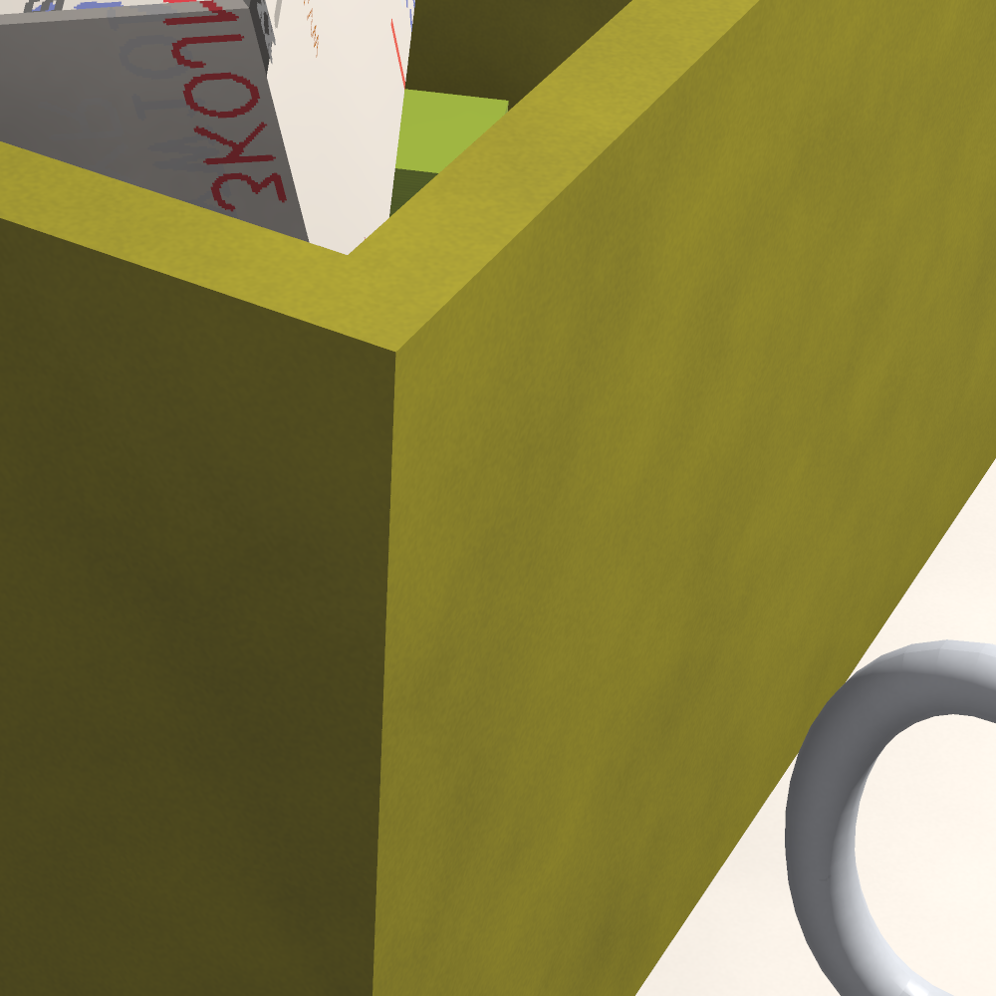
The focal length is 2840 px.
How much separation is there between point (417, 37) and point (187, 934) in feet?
1.036

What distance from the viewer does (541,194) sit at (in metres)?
0.304

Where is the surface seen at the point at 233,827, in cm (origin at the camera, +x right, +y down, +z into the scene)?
(-3.1, 3.8, 32.8)

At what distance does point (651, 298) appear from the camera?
34.3 centimetres

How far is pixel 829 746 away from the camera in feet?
1.253

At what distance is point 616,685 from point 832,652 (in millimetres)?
116

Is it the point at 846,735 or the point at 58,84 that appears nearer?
the point at 58,84

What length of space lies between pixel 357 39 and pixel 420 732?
0.341 ft

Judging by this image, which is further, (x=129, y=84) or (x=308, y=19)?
(x=308, y=19)

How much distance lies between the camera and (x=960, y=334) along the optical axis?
50.0 cm

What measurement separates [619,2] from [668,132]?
267 mm

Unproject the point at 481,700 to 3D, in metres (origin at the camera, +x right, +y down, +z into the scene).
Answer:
(-0.002, 0.024, 0.334)

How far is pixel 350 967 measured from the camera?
33.2cm

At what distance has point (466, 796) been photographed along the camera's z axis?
0.340 metres

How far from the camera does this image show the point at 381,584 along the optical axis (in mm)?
296

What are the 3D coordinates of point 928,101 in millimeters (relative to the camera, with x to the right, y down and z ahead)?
(65, -60, 430)

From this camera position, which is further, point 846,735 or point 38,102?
point 846,735

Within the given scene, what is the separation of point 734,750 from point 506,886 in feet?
0.303

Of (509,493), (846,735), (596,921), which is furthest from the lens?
(596,921)

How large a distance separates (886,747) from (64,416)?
225 millimetres

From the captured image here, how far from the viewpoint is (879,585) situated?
19.92 inches

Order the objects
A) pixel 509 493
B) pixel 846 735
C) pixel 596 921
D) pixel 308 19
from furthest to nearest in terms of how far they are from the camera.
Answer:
pixel 596 921 > pixel 846 735 > pixel 308 19 > pixel 509 493

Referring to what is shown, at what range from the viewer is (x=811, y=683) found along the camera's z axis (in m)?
0.482
